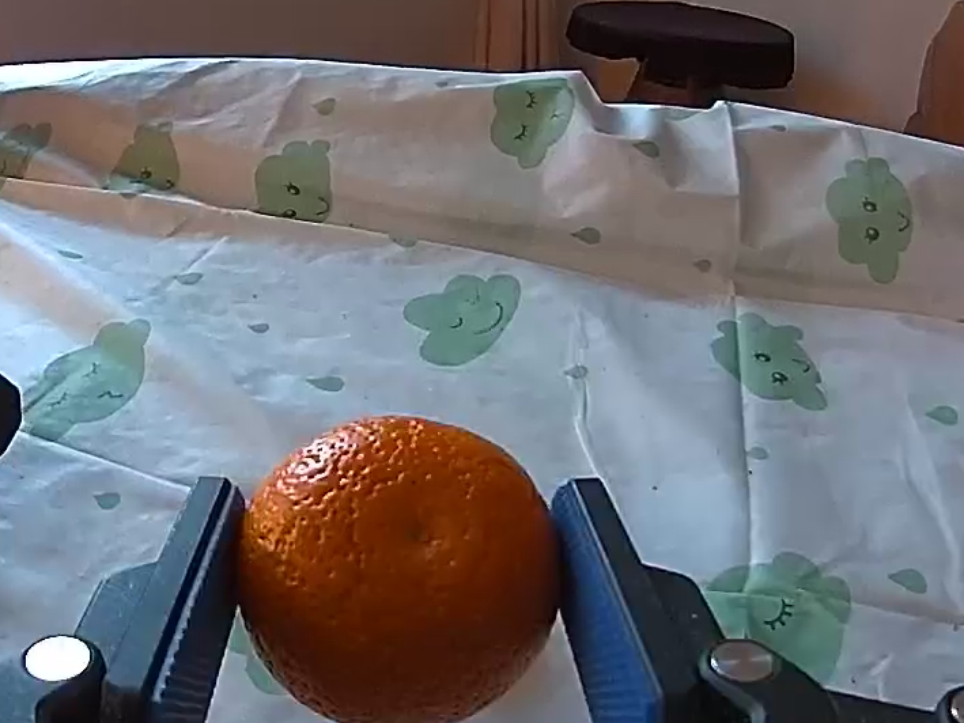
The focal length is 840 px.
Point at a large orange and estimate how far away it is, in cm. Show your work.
Pixel: (400, 544)
Edge pixels: (238, 573), (558, 573)
Size in the image = 558 − 238 = 320 px
Physical size ≈ 4.2 cm
Distance = focal length × physical size ÷ size in the image = 840 × 4.2 ÷ 320 = 11.0 cm
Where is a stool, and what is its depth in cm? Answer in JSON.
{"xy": [688, 53], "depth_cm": 187.1}
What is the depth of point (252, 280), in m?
0.366
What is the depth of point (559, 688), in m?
0.178
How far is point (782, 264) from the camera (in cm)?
34.9
